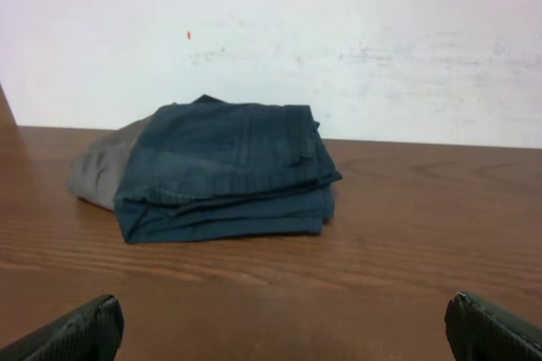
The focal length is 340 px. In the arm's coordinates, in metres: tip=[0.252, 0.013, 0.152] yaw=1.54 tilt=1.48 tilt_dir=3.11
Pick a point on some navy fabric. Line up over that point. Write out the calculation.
Navy fabric: at (230, 174)
Where the gripper would land: below the picture
Offset right in the picture: about -0.057 m
Offset up in the picture: about 0.273 m
Picture right, in the arm's axes = (cos(yaw), sin(yaw)) = (cos(1.54), sin(1.54)) = (0.031, 1.000)
Picture up, in the arm's axes = (-sin(yaw), cos(yaw)) = (-1.000, 0.031)
Move = offset right * picture right + offset up * picture up = -0.057 * (0.031, 1.000) + 0.273 * (-1.000, 0.031) = (-0.275, -0.049) m
Goal = tip + move = (0.252, 0.013) + (-0.275, -0.049) = (-0.023, -0.036) m
Distance to move = sqrt((-0.275)^2 + (-0.049)^2) = 0.279 m
Lined up before moving (within 0.02 m)? 0.279 >= 0.02, so no
